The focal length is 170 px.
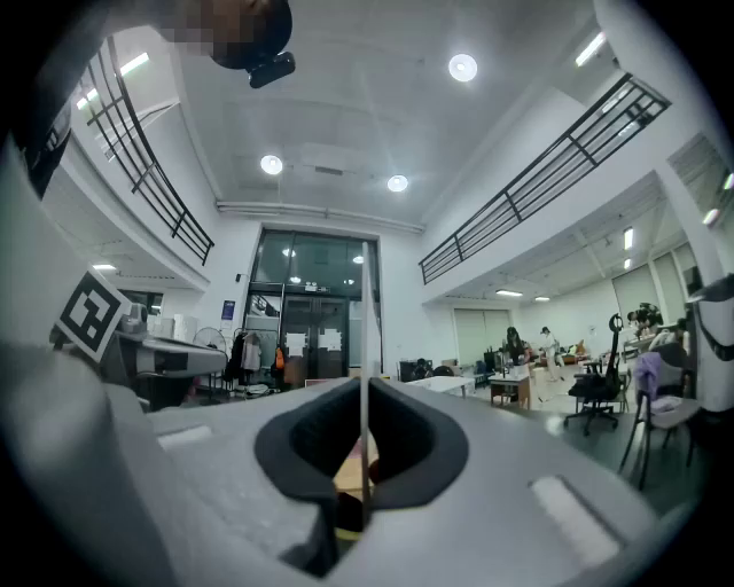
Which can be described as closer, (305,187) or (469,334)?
(305,187)

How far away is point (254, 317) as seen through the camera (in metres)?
3.718

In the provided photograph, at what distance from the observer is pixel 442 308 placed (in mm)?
4868

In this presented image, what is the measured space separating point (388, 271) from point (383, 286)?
48.6 cm

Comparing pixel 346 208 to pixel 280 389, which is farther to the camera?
pixel 346 208

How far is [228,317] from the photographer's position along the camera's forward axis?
3.255 metres

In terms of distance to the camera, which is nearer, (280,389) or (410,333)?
(280,389)

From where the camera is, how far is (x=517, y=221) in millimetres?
2218

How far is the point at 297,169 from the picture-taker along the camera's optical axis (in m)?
3.437

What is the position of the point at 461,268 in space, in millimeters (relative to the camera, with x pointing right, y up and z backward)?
(1956, 487, -3400)

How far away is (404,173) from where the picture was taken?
3.849m

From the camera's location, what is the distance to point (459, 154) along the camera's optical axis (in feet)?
10.369

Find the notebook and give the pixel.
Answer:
[365,334]

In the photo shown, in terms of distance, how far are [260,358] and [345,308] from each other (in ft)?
7.813

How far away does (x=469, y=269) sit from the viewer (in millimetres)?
3187

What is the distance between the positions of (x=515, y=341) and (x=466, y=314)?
2685mm

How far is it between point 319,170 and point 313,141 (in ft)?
2.378

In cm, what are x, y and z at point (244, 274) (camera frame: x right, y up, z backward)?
(-306.5, 41.7, -364.5)
